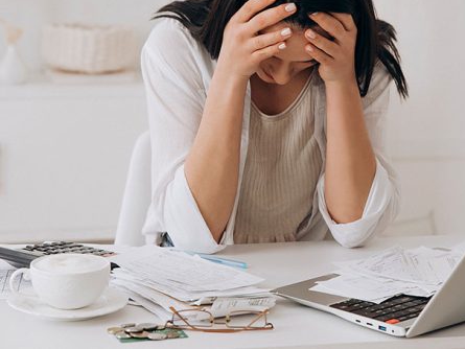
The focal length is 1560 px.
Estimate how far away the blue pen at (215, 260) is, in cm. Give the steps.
Edges: (190, 253), (247, 266)
Physical size across the line of sight: about 8.4 cm
Size in the image = sqrt((247 - 190)^2 + (266 - 253)^2) = 58 px
Depth = focal length * physical size / size in the image = 1560 * 8.4 / 58 = 225.9 cm
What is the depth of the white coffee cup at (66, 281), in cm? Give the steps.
Edges: (10, 281), (109, 281)
Physical size across the line of sight: about 12.4 cm
Size in the image = 109 - 10 = 99 px
Depth = focal length * physical size / size in the image = 1560 * 12.4 / 99 = 195.4 cm
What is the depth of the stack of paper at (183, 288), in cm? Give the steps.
Edges: (113, 282), (263, 287)
Physical size across the line of sight: about 19.8 cm
Size in the image = sqrt((263 - 113)^2 + (287 - 282)^2) = 150 px
Depth = focal length * physical size / size in the image = 1560 * 19.8 / 150 = 205.9 cm
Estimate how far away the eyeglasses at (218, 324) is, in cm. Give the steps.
Edges: (166, 321), (273, 325)
Physical size across the line of sight: about 13.4 cm
Size in the image = sqrt((273 - 166)^2 + (325 - 321)^2) = 107 px
Depth = focal length * physical size / size in the image = 1560 * 13.4 / 107 = 195.4 cm
